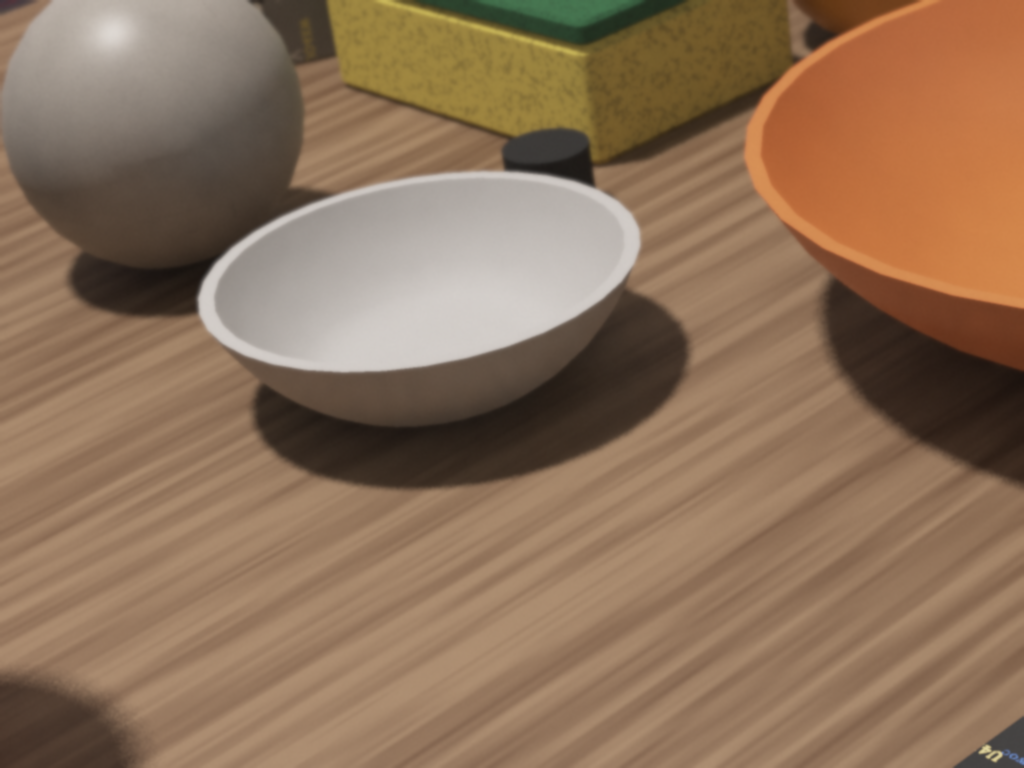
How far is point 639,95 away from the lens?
541 mm

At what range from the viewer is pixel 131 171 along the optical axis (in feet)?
1.59

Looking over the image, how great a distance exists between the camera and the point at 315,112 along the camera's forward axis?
1.965 ft

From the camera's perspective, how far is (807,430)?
421mm

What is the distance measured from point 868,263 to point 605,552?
0.07m

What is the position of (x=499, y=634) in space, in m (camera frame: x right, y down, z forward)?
(-0.002, 0.041, 0.378)

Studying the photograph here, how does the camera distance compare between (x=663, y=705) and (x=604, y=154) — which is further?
(x=604, y=154)

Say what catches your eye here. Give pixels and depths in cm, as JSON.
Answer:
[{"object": "bowl", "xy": [423, 294], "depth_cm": 48.1}]

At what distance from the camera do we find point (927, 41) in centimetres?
49.5

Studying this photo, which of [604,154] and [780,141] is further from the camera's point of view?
[604,154]

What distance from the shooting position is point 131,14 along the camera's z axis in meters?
0.49

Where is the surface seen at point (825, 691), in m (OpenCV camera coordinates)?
(0.048, 0.047, 0.352)

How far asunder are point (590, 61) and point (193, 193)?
99 mm

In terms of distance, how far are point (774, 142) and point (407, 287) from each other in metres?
0.08

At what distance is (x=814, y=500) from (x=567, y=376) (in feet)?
0.23

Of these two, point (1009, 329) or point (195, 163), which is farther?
point (195, 163)

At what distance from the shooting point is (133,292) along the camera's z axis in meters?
0.52

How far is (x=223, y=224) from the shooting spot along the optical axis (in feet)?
1.64
